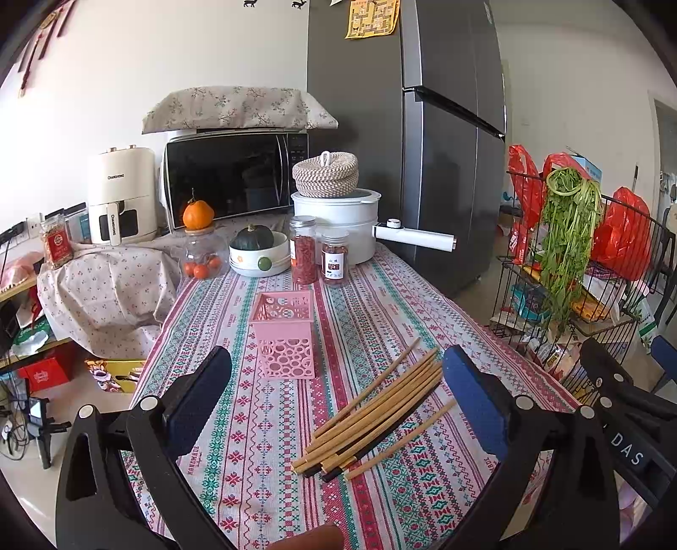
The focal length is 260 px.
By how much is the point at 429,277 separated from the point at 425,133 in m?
0.488

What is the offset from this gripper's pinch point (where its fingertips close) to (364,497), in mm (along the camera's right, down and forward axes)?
(25, 166, 42)

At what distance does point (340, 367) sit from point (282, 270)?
33.8 cm

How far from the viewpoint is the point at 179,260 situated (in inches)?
24.10

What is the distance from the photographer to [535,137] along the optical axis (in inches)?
71.89

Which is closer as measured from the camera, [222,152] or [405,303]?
[405,303]

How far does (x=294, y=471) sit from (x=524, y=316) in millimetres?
463

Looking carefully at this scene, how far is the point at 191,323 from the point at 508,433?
19.77 inches

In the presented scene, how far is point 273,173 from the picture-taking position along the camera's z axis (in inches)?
28.95

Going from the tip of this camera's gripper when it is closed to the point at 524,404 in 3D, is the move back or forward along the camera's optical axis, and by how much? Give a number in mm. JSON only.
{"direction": "back", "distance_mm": 69}

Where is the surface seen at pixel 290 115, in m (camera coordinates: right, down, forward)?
(-0.143, -0.485, 0.668)

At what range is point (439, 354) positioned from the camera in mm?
369

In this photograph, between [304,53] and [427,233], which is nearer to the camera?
[427,233]

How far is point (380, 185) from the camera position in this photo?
0.812 m

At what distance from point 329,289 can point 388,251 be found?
28.6 cm

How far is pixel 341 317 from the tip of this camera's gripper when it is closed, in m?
0.346

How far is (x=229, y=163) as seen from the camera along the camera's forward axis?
64.1 cm

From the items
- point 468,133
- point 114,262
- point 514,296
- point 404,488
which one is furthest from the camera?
point 468,133

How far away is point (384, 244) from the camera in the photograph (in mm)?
862

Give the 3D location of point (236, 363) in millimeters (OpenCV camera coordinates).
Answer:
(-151, 130, 353)

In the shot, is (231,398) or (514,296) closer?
(231,398)

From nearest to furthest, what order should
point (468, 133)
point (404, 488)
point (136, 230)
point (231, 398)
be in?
point (404, 488) < point (231, 398) < point (136, 230) < point (468, 133)

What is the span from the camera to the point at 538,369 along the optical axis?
0.303 m

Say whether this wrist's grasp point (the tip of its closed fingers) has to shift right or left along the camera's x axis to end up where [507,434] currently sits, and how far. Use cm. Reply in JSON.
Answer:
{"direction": "right", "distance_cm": 5.1}

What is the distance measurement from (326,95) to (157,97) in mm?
686

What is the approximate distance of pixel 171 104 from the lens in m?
0.446

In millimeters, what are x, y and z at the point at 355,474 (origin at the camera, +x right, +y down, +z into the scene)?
(16, 188, 196)
